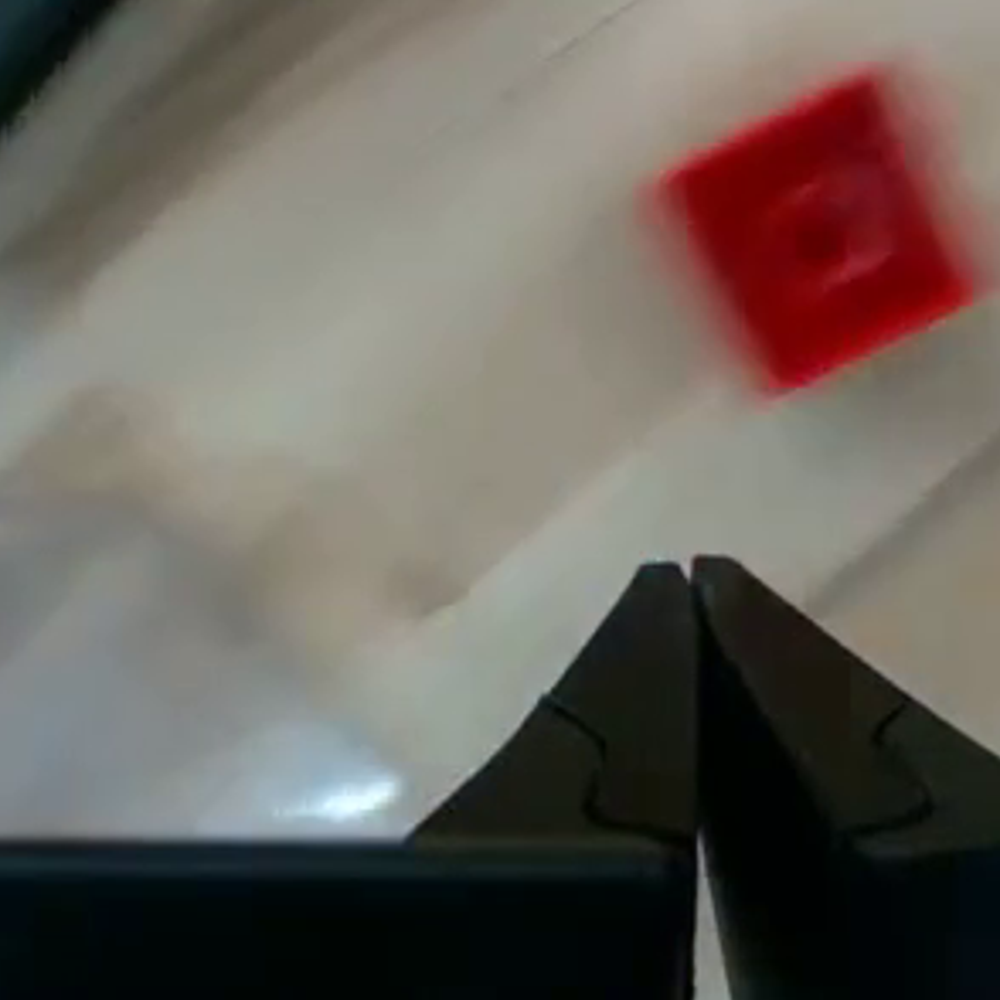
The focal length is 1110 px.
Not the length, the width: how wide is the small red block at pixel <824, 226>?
Width-wise, the small red block at pixel <824, 226> comes in at 34 mm.

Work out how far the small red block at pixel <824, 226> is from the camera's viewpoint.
The camera's distance to the small red block at pixel <824, 226> comes out to 150 mm.

